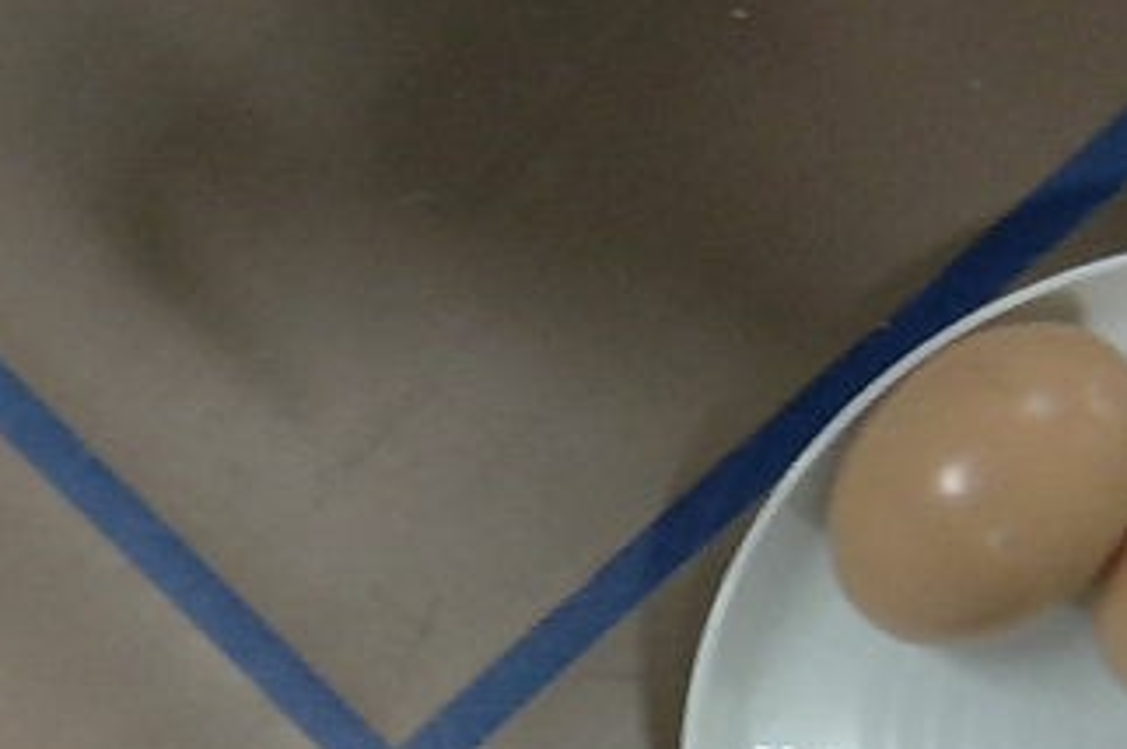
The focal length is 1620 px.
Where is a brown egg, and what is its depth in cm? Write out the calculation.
Location: (992, 481)
Edge pixels: (865, 613), (1122, 355)
Size in pixels = √((1122 - 865)² + (613 - 355)²) = 364 px
Actual size ≈ 5.7 cm
Distance from the camera = focal length · actual size / size in pixels = 1620 · 5.7 / 364 = 25.4 cm
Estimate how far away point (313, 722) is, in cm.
29.8
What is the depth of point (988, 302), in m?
0.279
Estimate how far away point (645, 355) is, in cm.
28.1
